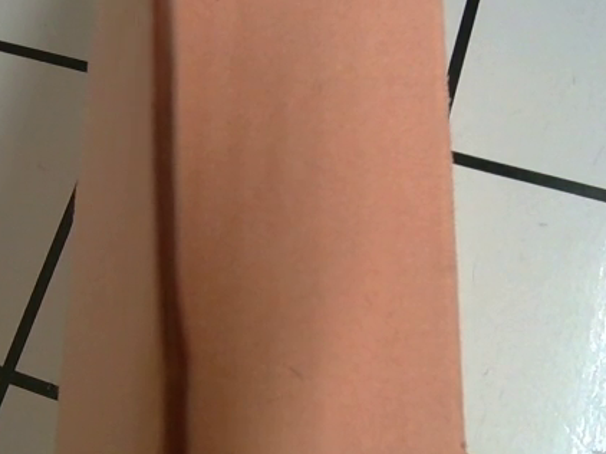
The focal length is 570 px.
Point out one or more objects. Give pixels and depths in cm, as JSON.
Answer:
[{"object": "box", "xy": [295, 278], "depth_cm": 5.8}]

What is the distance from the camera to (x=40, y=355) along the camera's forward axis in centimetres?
15.7

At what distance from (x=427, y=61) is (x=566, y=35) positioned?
14.0 centimetres

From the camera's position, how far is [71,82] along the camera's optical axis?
0.18 meters

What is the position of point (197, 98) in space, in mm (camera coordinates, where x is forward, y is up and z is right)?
(62, 14, -12)

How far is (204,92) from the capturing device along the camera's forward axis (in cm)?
6.2

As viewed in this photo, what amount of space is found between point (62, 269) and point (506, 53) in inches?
5.93

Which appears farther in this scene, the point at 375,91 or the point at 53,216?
the point at 53,216

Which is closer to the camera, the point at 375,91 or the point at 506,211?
the point at 375,91

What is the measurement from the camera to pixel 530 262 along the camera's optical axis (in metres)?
0.16

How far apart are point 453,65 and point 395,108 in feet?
0.42

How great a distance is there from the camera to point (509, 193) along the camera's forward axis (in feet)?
0.56

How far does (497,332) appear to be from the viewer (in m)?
0.16

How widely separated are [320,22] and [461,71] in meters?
0.13

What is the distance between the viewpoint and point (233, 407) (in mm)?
53

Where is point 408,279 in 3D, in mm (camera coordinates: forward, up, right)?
(60, -6, 11)

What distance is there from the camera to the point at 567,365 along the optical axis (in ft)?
0.51
